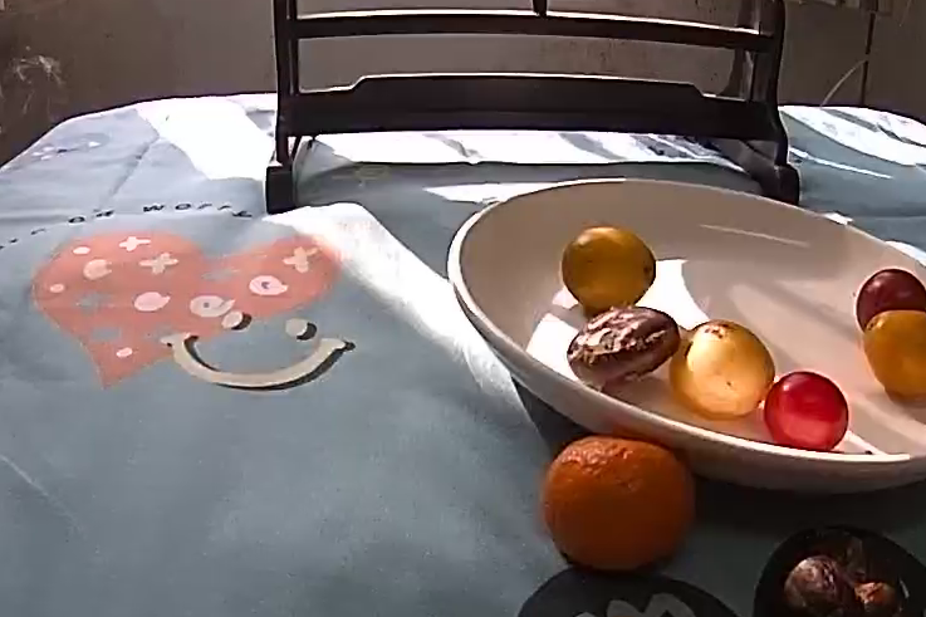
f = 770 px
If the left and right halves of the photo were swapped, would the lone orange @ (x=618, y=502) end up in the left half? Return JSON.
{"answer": "yes"}
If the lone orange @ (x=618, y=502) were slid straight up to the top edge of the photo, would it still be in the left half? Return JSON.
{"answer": "no"}
